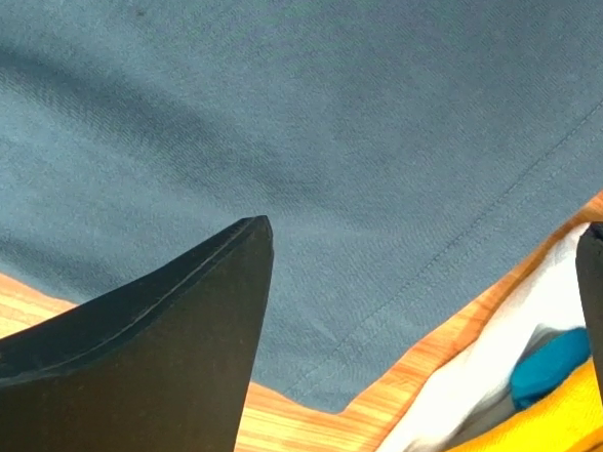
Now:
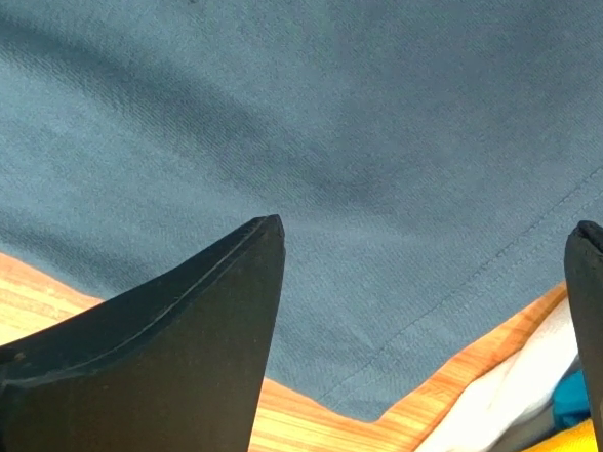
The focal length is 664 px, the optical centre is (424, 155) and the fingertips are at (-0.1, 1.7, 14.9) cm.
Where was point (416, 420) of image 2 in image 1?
[382, 411]
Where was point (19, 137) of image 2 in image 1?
out of view
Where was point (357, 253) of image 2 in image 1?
[314, 249]
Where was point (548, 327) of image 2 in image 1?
[501, 314]
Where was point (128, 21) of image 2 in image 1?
[80, 33]
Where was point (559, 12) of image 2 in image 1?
[489, 14]
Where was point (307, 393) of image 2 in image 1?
[273, 386]
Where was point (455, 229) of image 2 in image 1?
[406, 222]
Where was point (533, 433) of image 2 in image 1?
[494, 417]
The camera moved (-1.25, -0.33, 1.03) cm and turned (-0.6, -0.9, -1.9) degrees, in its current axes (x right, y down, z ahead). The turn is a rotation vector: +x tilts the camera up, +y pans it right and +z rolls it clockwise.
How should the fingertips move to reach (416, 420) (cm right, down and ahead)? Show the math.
Same point in image 1: (382, 411)
Lens distortion: small
With the camera's turn undone = (382, 411) rotated by (0.6, 0.9, 1.9) degrees = (384, 401)
Shift in x = 384 - 416 = -32 px
Pixels from centre = 384 - 424 = -40 px
Depth = (focal length * move right - pixels from centre * move ahead) / shift = (664 * (-1.25) - (-40) * 1.03) / (-32) = (-830 - (-41.2)) / (-32) = -788.8 / (-32) = 24.6 cm
Right of the camera = (x - centre x) * depth / focal length = (416 - 424) * 24.6 / 664 = -0.3 cm
Down from the camera = (y - centre y) * depth / focal length = (420 - 155) * 24.6 / 664 = 9.8 cm
Offset = (right, down, depth) - fingertips = (-0.3, 9.8, 24.6) - (-0.1, 1.7, 14.9) = (-0.2, 8.1, 9.7) cm
Between the fingers? no
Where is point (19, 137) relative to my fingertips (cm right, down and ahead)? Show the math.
Same point in image 1: out of view, so can't triangulate
Estimated depth: about 16.5 cm
Right of the camera = (x - centre x) * depth / focal length = (19 - 424) * 16.5 / 664 = -10.1 cm
Down from the camera = (y - centre y) * depth / focal length = (137 - 155) * 16.5 / 664 = -0.4 cm
Offset = (right, down, depth) - fingertips = (-10.1, -0.4, 16.5) - (-0.1, 1.7, 14.9) = (-10.0, -2.1, 1.6) cm
Between the fingers? no
